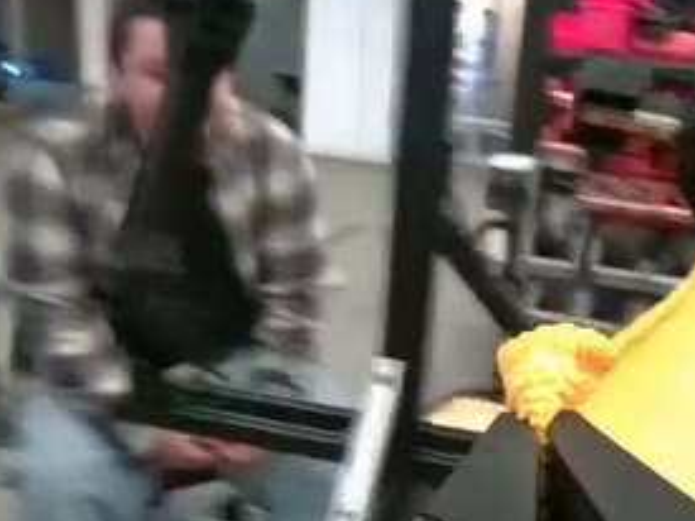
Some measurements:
**Question:** What's the camera depth reading for the surface at (451, 443) (mm)? Answer in JSON.
**Answer:** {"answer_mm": 722}

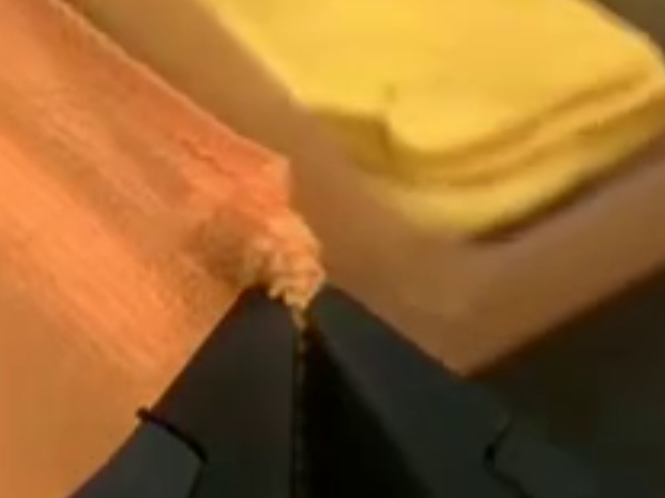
**Question:** What's the camera depth reading for the surface at (628, 162) (mm)? Answer in JSON.
**Answer:** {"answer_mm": 345}

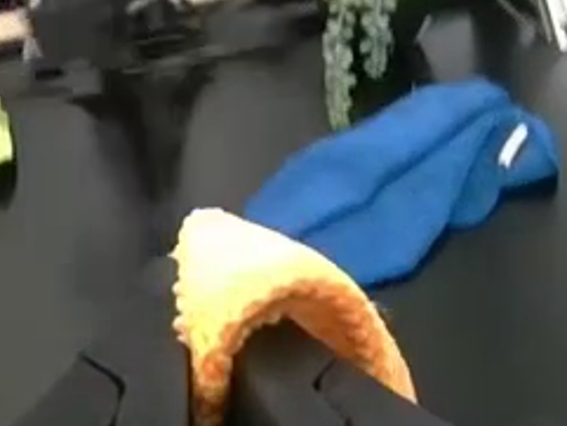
**Question:** What's the camera depth reading for the surface at (375, 45) (mm)? Answer in JSON.
**Answer:** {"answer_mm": 619}

